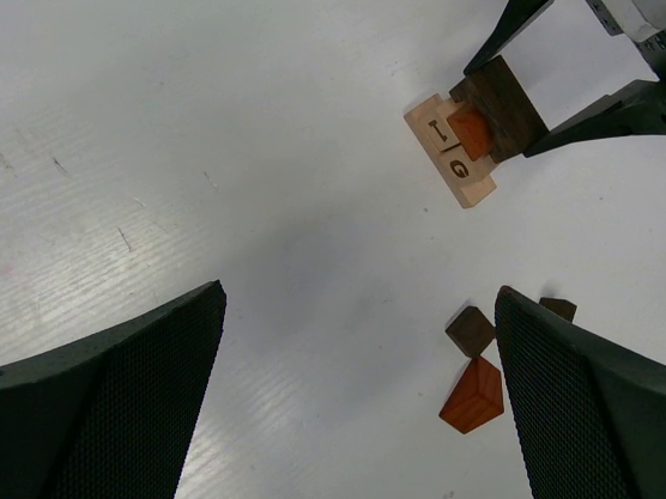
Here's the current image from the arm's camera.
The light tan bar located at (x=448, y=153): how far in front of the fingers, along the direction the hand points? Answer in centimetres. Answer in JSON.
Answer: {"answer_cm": 19}
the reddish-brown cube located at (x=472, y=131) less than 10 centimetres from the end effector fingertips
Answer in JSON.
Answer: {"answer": false}
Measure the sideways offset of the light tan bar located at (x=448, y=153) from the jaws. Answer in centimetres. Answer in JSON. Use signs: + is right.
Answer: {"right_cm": 6}
